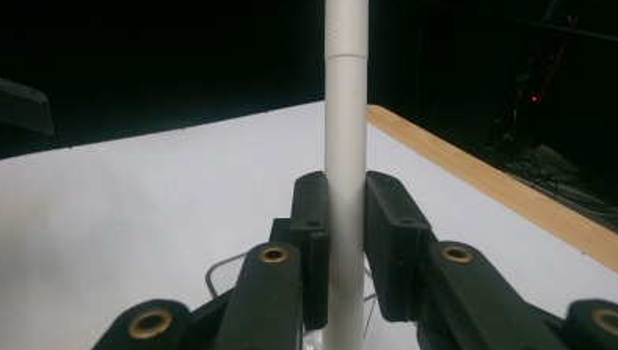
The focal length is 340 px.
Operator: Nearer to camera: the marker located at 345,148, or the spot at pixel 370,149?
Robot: the marker located at 345,148
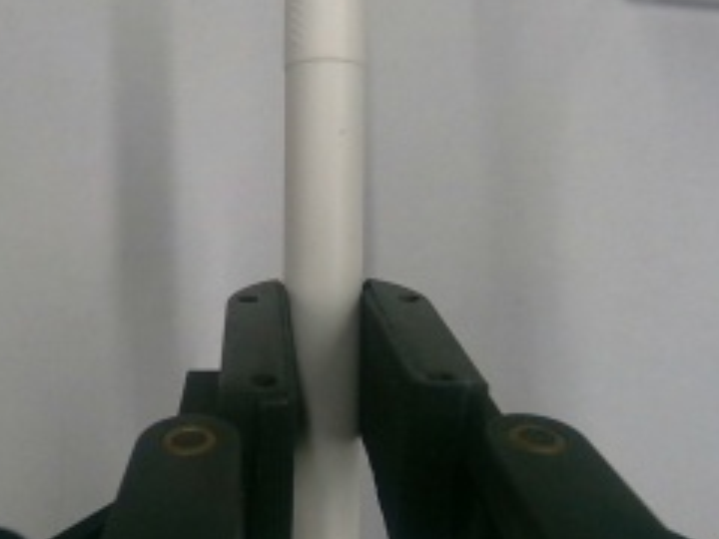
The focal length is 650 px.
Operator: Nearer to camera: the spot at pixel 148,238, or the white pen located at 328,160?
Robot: the white pen located at 328,160
